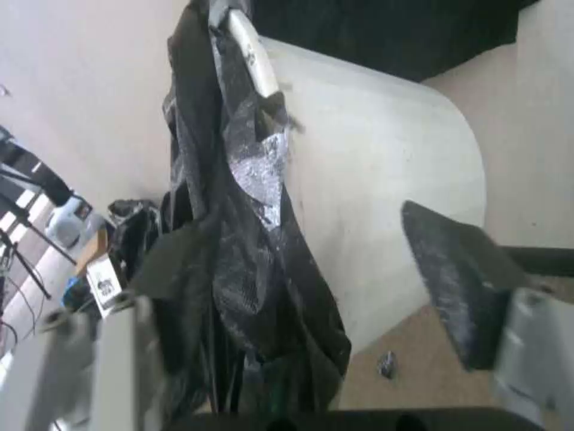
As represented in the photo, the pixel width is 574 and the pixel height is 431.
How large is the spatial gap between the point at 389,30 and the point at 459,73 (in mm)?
134

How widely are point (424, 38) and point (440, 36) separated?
17 millimetres

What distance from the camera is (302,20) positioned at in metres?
0.366

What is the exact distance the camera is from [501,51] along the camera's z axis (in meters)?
0.356

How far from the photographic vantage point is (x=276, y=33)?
381 millimetres

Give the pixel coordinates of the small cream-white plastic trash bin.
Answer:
(383, 179)

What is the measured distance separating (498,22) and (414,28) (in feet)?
0.284

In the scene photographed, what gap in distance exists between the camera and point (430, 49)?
0.331 metres

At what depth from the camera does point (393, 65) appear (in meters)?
0.354

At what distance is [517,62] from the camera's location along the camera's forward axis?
357 mm

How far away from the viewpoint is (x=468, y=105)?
41.7 centimetres

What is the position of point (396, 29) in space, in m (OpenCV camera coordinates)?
(0.123, -0.159, 0.327)

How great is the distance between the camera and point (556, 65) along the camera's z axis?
1.129 ft

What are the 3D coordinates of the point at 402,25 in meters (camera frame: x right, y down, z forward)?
(0.128, -0.160, 0.323)
